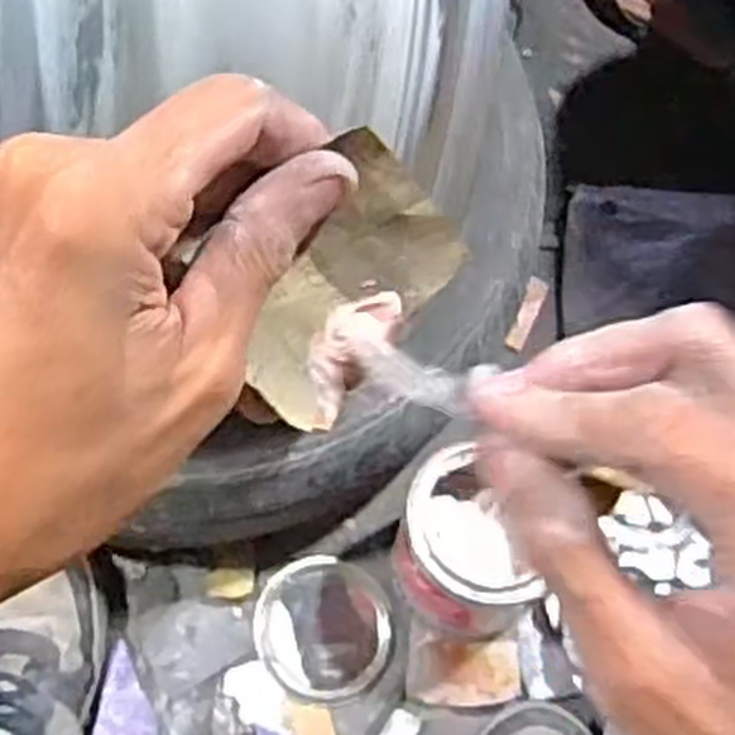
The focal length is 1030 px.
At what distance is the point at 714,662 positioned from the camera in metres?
0.258

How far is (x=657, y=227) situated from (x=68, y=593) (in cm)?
51.4

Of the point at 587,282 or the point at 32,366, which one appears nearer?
the point at 32,366

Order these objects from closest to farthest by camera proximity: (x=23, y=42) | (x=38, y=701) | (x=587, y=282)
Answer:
1. (x=23, y=42)
2. (x=38, y=701)
3. (x=587, y=282)

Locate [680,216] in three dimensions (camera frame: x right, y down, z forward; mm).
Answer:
(242, -121, 833)

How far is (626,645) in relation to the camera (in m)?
0.256

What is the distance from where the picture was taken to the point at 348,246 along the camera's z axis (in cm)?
26.9

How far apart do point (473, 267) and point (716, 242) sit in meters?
0.238

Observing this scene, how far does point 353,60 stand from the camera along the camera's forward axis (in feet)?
1.351

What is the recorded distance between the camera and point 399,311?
283 mm

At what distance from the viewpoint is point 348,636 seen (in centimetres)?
76.6

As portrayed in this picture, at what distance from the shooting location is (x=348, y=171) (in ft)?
0.824

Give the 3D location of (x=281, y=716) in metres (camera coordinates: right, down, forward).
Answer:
(-0.063, 0.239, 0.746)

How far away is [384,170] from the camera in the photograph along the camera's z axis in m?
0.260

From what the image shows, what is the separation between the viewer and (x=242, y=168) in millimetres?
246

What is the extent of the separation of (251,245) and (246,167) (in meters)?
0.021

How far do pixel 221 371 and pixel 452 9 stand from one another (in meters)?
0.238

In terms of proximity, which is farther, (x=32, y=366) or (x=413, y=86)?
(x=413, y=86)

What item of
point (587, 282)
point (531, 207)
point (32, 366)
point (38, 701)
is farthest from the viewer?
point (587, 282)

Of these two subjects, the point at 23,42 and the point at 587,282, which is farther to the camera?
the point at 587,282

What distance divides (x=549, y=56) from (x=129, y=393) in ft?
2.609

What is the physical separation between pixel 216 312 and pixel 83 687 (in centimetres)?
52.6

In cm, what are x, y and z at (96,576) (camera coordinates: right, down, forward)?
(-18.8, 14.3, 71.7)
